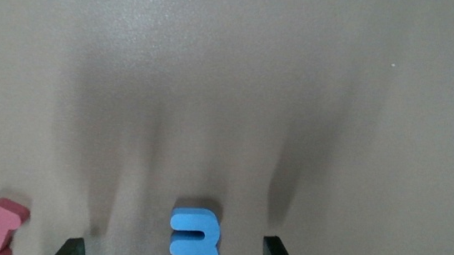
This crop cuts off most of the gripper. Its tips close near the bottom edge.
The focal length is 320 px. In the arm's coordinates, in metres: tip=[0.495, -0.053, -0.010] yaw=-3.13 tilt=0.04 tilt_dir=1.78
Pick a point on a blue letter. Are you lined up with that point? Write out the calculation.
Blue letter: pixel (195, 237)
Spot straight below the gripper: (174, 243)
Offset right in the image: about 0.011 m
Offset up in the image: about 0.004 m
Image right, in the arm's axes = (cos(yaw), sin(yaw)) = (cos(-3.13), sin(-3.13)) = (-1.000, -0.012)
Image up, in the arm's axes = (-sin(yaw), cos(yaw)) = (0.012, -1.000)
Move = offset right * image right + offset up * image up = 0.011 * (-1.000, -0.012) + 0.004 * (0.012, -1.000) = (-0.011, -0.004) m
New position = tip + move = (0.495, -0.053) + (-0.011, -0.004) = (0.484, -0.057) m
Distance to move = sqrt((-0.011)^2 + (-0.004)^2) = 0.012 m
Lined up (within 0.02 m)? 0.012 < 0.02, so yes
